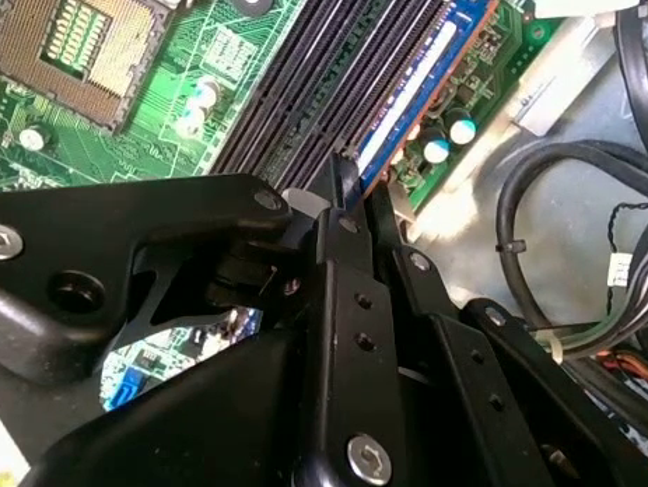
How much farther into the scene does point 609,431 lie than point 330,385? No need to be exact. It's 0.02m farther away.
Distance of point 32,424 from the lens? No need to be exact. Approximately 0.06m.
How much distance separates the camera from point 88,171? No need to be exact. It's about 0.18m away.
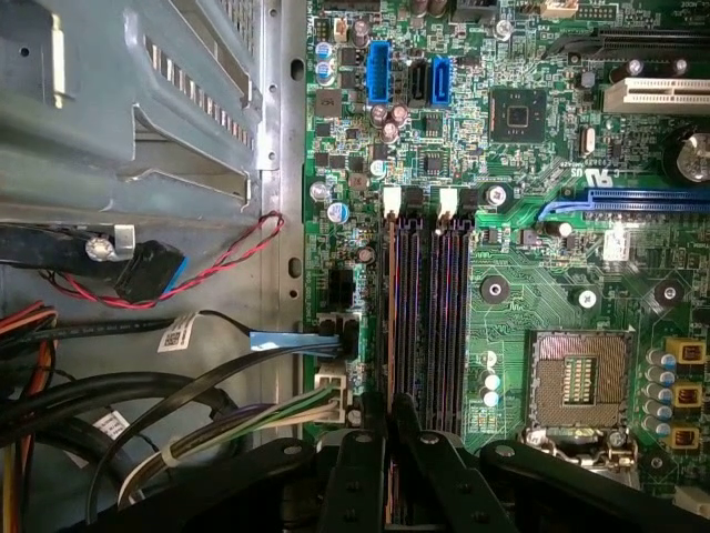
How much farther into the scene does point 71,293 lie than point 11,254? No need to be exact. It's 0.08m farther away.
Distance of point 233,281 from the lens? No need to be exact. Approximately 0.19m.
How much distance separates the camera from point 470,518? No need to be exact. It's about 0.07m away.
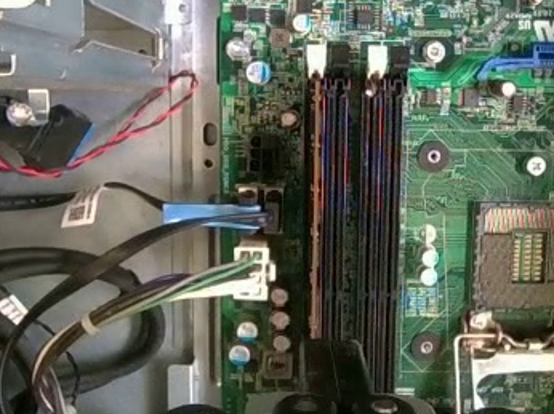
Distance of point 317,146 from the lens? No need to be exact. Approximately 0.22m.
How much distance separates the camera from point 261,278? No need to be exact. It's about 0.22m away.
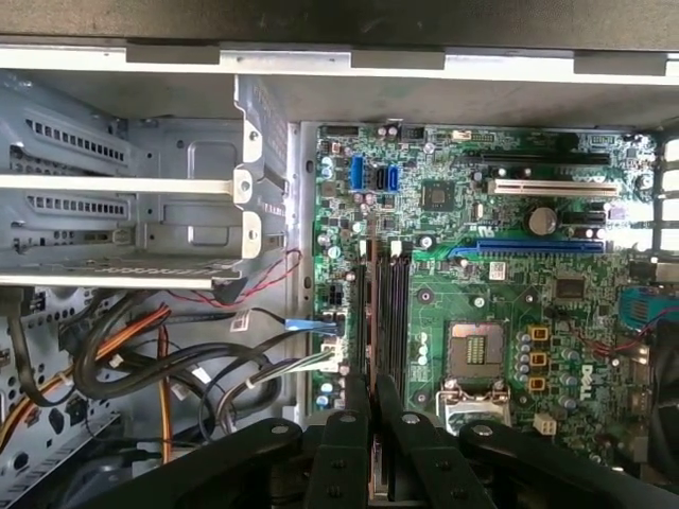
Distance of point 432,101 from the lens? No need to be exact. Approximately 0.24m.
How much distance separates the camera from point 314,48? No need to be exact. It's about 0.14m away.
